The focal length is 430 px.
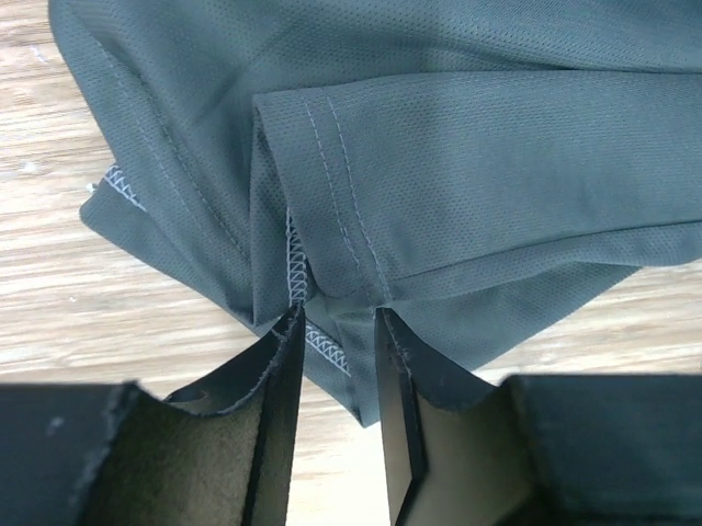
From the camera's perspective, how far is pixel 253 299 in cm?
15.2

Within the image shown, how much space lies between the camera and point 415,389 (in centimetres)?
8.0

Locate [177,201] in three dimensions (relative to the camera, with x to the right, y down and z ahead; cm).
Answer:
(-5.7, -2.1, 13.9)

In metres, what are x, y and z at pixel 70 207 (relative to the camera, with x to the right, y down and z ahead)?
(-0.099, -0.020, 0.150)

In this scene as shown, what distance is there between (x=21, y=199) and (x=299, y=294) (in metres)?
0.103

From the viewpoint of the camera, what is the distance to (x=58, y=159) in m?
0.146

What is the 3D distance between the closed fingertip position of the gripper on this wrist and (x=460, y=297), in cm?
4.6

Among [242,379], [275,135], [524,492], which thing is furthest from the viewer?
[275,135]

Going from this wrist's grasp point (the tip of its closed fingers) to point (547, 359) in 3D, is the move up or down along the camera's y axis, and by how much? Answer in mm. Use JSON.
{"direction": "down", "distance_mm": 20}

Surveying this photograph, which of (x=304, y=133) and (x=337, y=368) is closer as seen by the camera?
(x=304, y=133)

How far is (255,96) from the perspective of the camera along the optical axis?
13.0 centimetres

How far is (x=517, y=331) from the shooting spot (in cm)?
16.3

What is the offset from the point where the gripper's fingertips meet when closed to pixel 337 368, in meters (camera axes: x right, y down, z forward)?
(-0.002, 0.022, 0.020)

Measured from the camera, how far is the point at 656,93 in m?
0.144

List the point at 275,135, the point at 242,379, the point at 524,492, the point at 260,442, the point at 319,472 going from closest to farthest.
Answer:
the point at 524,492 < the point at 260,442 < the point at 242,379 < the point at 275,135 < the point at 319,472

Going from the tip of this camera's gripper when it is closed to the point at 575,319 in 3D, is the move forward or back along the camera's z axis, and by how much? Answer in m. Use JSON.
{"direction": "forward", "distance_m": 0.019}

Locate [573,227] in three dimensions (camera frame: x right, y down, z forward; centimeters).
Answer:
(7.6, -1.3, 14.8)

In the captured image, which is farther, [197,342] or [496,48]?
[197,342]

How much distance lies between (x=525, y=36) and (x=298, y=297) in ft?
0.369

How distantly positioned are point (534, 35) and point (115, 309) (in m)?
0.173

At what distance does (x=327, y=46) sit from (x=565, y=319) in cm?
13.2

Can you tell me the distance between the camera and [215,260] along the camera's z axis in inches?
5.78

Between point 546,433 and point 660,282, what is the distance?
168 millimetres

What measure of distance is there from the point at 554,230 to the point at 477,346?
5.2cm

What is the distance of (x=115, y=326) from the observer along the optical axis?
16.3 cm

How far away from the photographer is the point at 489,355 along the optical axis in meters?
0.167

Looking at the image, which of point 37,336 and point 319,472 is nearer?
point 37,336
